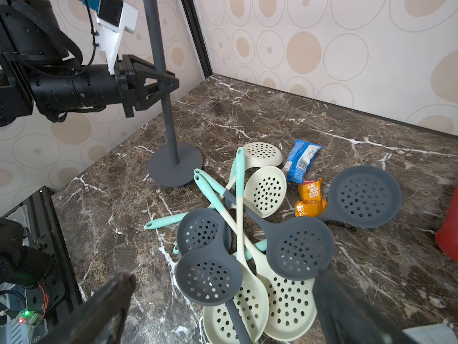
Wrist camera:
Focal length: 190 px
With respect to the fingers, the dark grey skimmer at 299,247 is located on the right.
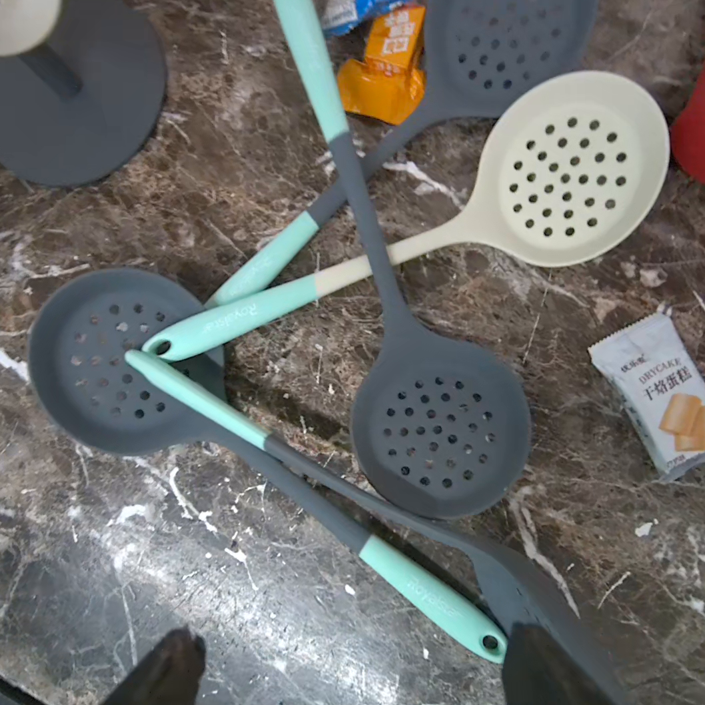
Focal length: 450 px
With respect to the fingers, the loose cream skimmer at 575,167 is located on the right.
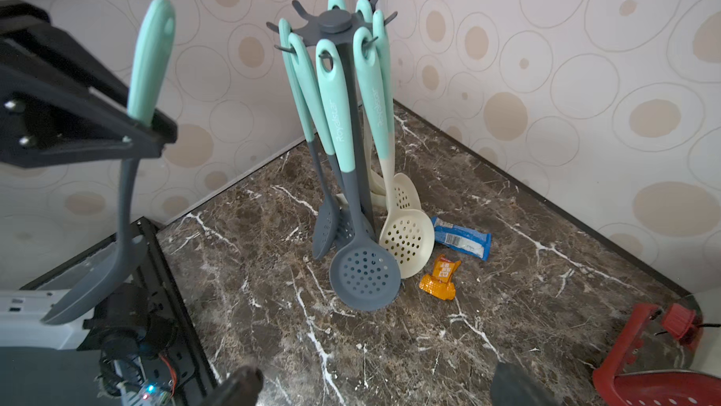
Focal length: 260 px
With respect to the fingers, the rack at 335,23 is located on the left.
